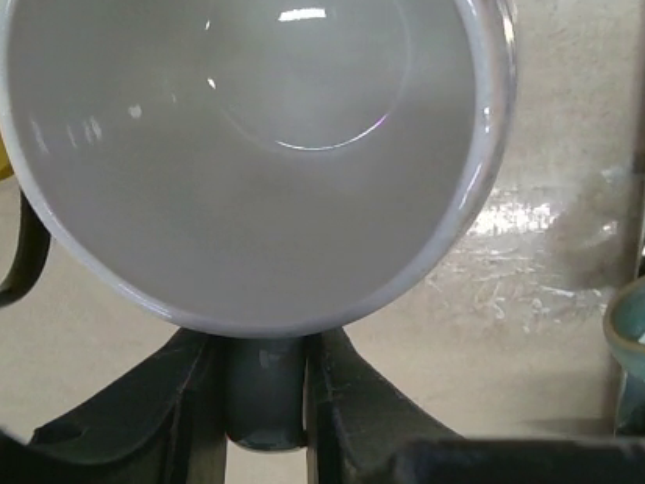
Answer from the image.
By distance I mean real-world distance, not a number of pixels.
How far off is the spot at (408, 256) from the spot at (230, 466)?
They're about 21.9 centimetres apart.
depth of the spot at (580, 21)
The spot at (580, 21) sits about 20.1 centimetres away.
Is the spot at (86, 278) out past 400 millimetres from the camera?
no
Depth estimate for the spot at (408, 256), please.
Its depth is about 10.0 centimetres.
